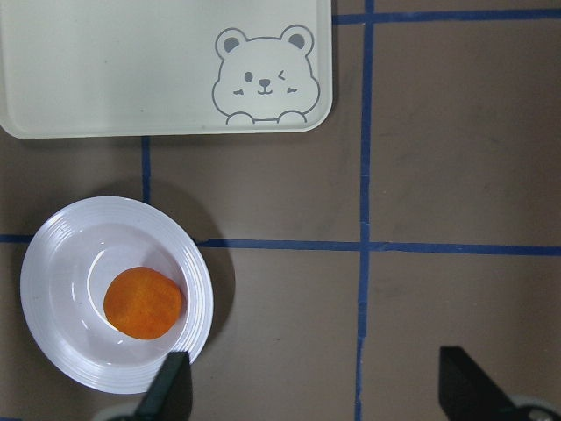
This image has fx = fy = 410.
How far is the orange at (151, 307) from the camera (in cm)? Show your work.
True size ≈ 7.9 cm
Edges: (110, 287), (176, 320)
Size in the image = √((176 - 110)² + (320 - 287)²) = 74 px
Distance from the camera = focal length × true size / size in the image = 410 × 7.9 / 74 = 43.8 cm
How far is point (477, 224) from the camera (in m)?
0.430
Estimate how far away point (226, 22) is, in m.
0.432
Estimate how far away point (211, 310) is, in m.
0.446
